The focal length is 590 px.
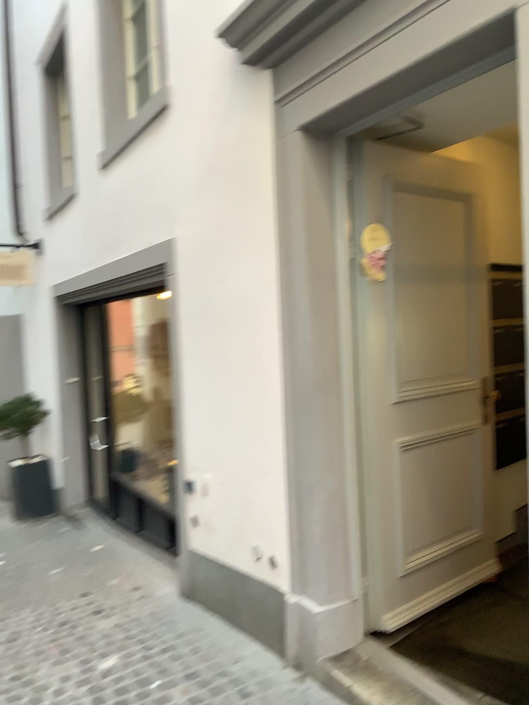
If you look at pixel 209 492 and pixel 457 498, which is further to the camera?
pixel 209 492

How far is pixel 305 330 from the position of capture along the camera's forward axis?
255 centimetres

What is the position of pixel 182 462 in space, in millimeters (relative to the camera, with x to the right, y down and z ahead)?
(-526, 762, 3789)

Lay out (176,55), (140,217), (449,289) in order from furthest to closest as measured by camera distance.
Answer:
(140,217) > (176,55) > (449,289)

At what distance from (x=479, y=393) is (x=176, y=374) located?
180cm

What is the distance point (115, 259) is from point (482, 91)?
3.06 metres

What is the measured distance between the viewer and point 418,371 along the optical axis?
290 cm

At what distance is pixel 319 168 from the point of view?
253 cm

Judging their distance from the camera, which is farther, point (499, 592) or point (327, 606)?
point (499, 592)

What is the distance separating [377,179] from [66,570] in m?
3.66

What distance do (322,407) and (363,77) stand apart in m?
1.34

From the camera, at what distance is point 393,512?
9.10 ft

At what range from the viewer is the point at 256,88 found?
276 cm

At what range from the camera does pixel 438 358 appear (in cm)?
300

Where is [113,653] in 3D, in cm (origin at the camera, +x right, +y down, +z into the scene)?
(-77, 158, 301)

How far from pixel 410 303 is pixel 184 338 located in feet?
4.59

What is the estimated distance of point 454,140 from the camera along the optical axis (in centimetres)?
290

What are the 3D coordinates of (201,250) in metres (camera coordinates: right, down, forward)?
(-0.35, -0.53, 3.32)

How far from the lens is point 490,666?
2.51 metres

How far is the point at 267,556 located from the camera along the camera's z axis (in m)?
2.93

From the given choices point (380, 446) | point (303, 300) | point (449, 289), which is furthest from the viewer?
point (449, 289)

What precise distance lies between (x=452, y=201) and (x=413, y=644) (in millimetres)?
2174

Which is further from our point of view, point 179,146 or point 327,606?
point 179,146
